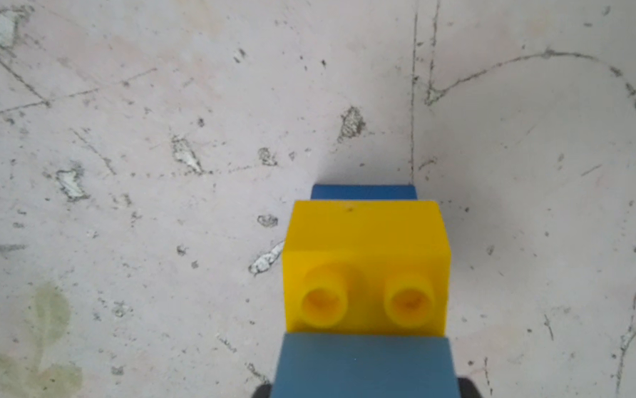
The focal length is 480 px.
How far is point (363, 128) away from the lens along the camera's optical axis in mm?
139

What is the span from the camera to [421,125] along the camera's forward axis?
137 mm

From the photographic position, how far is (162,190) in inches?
6.08

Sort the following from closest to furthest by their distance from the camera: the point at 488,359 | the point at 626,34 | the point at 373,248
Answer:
the point at 373,248
the point at 626,34
the point at 488,359

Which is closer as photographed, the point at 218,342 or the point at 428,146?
the point at 428,146

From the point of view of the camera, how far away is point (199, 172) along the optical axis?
5.93 inches

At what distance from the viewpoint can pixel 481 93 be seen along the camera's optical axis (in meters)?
0.13

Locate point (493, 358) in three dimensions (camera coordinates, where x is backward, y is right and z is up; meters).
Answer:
(-0.174, 0.063, -0.052)

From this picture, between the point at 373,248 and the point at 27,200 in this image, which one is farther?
the point at 27,200

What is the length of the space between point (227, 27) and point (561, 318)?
140 millimetres

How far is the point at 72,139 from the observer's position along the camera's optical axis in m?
0.15

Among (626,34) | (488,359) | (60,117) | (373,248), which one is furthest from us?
(488,359)

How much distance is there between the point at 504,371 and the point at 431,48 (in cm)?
11.4

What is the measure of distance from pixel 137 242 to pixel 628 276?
0.16 meters

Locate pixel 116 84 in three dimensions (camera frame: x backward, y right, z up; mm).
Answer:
(-140, -57, 31)

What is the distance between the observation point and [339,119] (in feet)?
0.46

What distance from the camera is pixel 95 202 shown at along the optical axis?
158 mm

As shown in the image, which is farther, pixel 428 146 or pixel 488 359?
pixel 488 359

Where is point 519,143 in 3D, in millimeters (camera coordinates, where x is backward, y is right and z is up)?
(-137, 60, 16)

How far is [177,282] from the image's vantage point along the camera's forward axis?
0.557ft

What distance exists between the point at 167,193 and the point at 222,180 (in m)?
0.02

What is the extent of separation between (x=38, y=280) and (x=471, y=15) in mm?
161
